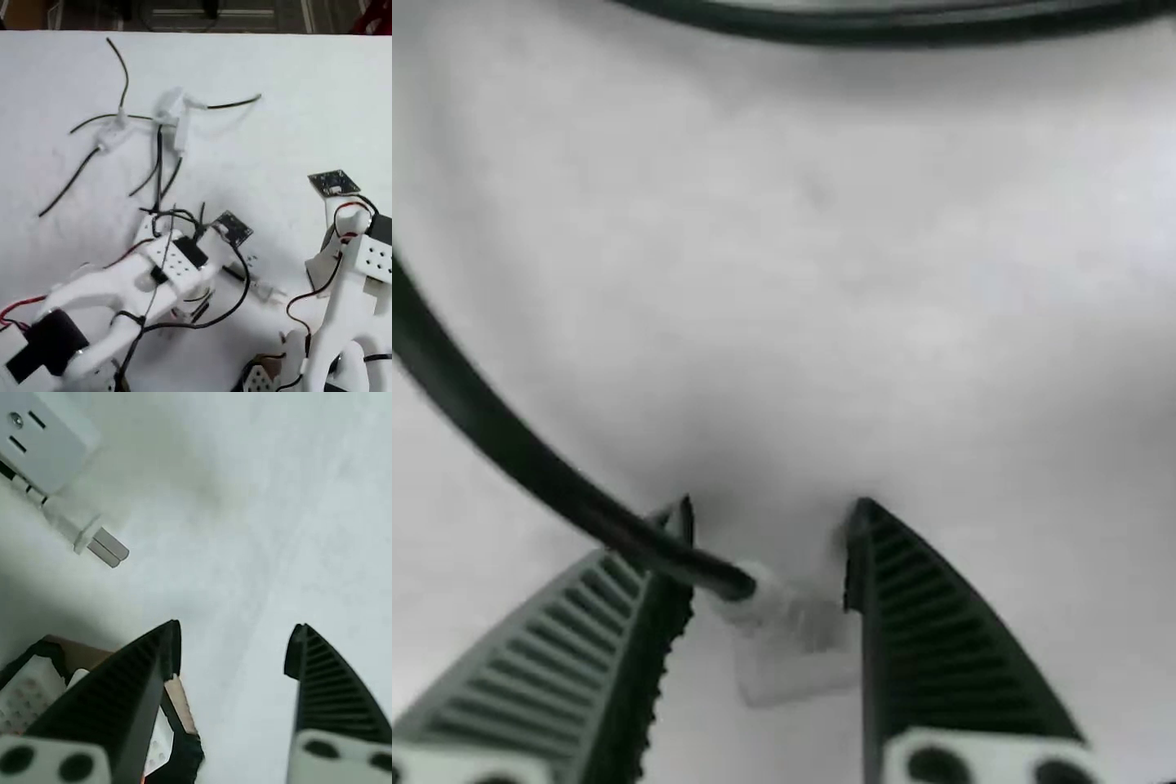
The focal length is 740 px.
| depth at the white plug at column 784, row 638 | 13.8cm |
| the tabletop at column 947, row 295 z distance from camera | 10.5cm |
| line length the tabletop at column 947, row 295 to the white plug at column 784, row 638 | 7.2cm |
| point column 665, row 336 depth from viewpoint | 10.7cm |
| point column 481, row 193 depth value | 9.6cm |
